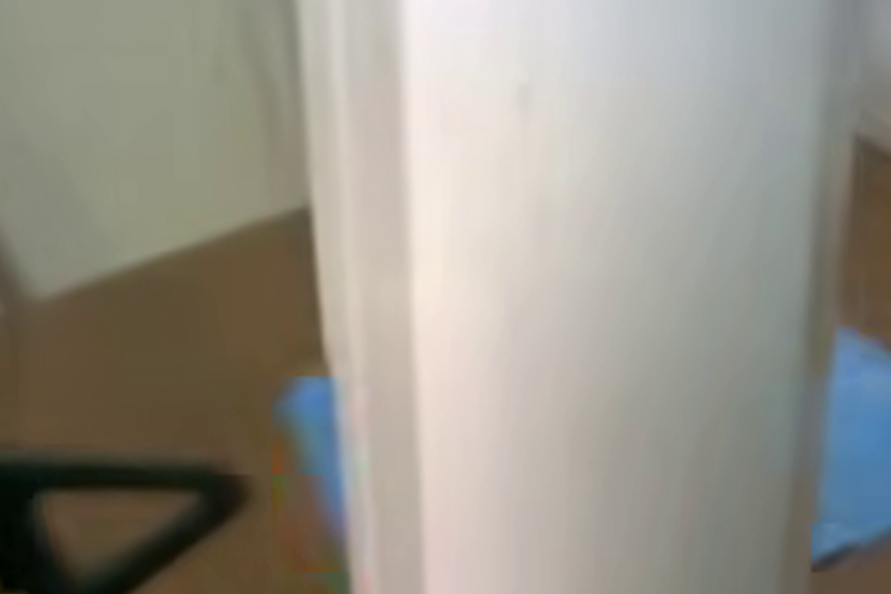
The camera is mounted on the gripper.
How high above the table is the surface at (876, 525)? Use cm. 0.0
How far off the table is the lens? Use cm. 36.3
